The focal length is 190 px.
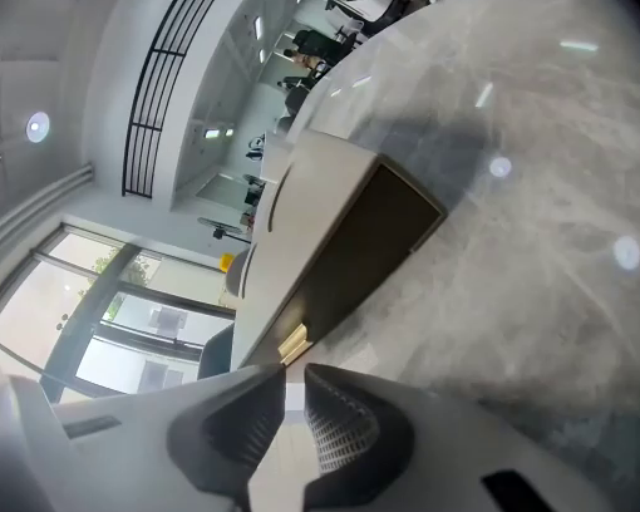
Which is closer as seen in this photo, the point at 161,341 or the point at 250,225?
the point at 161,341

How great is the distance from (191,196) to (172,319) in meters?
3.671

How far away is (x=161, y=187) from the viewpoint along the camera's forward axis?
3206 mm

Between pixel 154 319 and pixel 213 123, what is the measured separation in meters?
5.087

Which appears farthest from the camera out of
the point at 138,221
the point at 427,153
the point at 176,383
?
the point at 138,221

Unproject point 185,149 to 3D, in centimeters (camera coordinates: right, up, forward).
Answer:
(-280.9, 234.3, 321.5)

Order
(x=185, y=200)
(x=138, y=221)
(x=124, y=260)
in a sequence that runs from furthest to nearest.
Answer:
(x=185, y=200) → (x=138, y=221) → (x=124, y=260)

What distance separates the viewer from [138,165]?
2879 mm

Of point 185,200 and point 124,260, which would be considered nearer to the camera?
point 124,260

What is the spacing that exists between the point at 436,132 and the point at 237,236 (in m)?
3.824

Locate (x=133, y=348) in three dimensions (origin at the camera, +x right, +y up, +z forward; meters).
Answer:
(-2.330, -1.133, 1.561)

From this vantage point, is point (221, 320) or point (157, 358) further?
point (221, 320)

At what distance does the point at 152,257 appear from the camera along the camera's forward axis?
2.762 meters

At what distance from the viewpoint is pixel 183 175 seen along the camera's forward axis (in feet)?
12.702

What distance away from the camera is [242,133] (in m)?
6.214

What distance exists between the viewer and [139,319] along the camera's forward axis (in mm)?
1883

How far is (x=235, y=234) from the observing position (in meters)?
3.322

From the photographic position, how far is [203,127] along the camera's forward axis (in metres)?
3.687

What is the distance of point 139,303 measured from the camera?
204.1cm

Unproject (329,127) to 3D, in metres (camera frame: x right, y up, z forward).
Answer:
(0.020, 0.222, 0.298)

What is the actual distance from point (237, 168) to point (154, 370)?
7.474 m

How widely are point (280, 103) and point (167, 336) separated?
25.469 ft

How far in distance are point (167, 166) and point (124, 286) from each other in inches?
100.51
